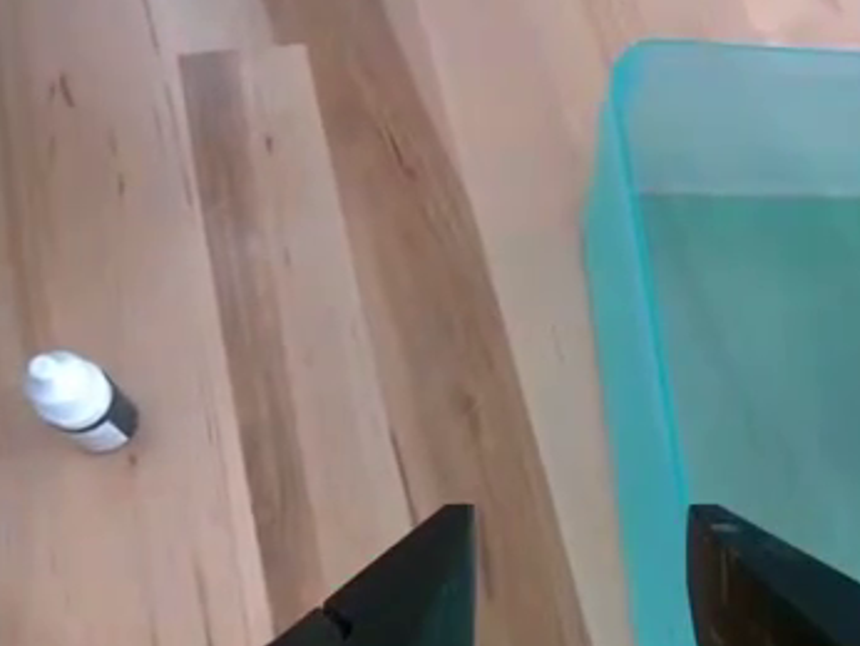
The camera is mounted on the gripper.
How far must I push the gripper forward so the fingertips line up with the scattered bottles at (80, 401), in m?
The along-axis distance from the fingertips to the scattered bottles at (80, 401) works out to 0.094 m.
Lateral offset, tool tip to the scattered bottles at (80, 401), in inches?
The left-right offset of the scattered bottles at (80, 401) with respect to the end effector is 4.7 in left.
